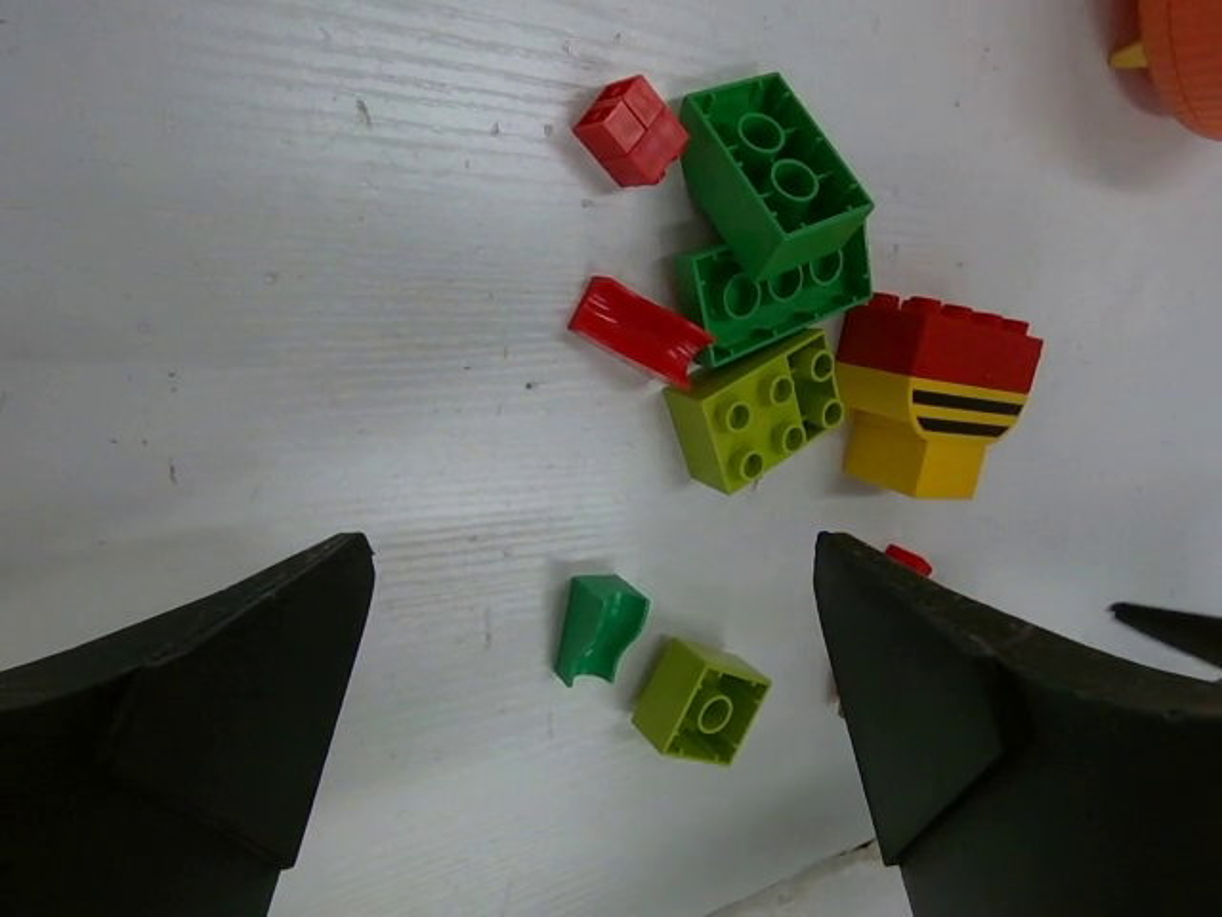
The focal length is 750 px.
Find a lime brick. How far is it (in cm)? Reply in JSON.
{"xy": [701, 698], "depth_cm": 23.3}
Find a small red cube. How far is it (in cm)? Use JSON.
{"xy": [634, 134], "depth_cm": 17.7}
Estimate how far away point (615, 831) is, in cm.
25.7
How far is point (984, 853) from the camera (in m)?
0.08
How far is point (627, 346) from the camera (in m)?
0.20
